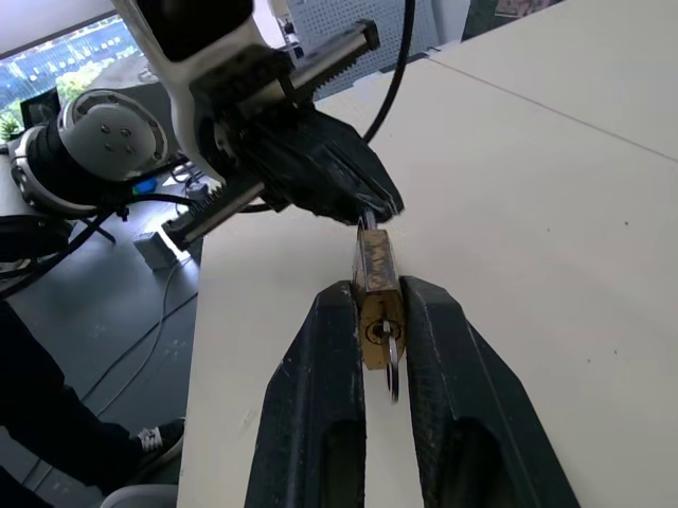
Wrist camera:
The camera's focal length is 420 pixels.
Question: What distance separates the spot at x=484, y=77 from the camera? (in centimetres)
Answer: 54.0 centimetres

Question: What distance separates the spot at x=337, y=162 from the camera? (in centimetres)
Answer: 13.6 centimetres

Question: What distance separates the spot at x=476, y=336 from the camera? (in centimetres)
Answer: 7.2 centimetres

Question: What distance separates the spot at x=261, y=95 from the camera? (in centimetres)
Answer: 16.2 centimetres

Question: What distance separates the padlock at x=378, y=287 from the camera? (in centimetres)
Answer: 9.0 centimetres

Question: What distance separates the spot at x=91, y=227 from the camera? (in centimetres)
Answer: 28.8 centimetres

